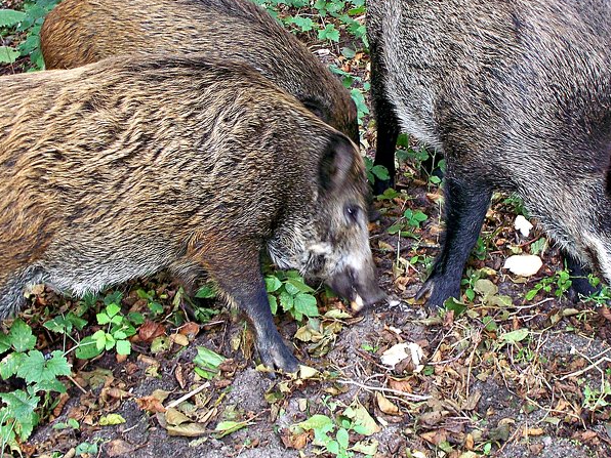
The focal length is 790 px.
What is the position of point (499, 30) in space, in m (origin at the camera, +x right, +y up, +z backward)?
(0.83, 0.85, -3.30)

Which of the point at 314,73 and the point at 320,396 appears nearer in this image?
the point at 320,396

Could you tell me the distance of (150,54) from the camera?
3672mm

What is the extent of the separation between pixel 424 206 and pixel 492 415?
1.49 meters

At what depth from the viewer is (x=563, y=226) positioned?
10.7ft

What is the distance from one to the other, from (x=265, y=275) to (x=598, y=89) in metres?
1.77

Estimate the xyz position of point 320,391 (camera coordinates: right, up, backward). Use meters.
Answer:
(0.07, -0.67, -3.31)

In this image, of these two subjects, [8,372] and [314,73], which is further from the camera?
[314,73]

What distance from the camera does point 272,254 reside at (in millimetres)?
3766

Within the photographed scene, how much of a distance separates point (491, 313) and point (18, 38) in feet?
14.0

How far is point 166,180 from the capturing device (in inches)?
132

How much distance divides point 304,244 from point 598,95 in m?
1.49

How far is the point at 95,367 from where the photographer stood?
3554 mm

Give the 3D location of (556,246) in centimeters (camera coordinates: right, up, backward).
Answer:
(125, -9, -388)

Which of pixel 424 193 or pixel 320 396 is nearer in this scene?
pixel 320 396

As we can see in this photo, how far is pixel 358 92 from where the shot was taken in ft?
17.0

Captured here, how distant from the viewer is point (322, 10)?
5531mm

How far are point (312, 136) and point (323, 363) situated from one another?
1.01 metres

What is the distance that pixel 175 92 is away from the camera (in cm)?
341

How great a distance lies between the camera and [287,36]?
4.47 m

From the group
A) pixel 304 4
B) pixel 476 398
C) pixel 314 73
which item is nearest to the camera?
pixel 476 398

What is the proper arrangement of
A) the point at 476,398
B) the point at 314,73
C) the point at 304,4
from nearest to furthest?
the point at 476,398 < the point at 314,73 < the point at 304,4

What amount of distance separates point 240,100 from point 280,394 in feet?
4.18
